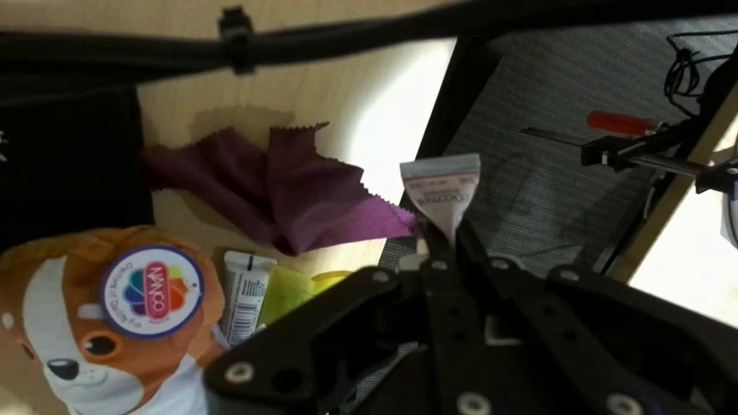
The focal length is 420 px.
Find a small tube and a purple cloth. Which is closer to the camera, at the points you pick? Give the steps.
Small tube: at (441, 190), depth ~ 15.1 cm
Purple cloth: at (311, 202), depth ~ 24.4 cm
Depths: 15.1 < 24.4
Closer: small tube
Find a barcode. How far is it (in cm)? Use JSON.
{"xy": [246, 297], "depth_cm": 25.7}
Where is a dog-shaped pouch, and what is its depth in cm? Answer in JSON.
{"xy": [115, 369], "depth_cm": 19.1}
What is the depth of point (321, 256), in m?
0.270
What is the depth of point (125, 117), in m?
0.209
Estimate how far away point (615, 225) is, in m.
1.321
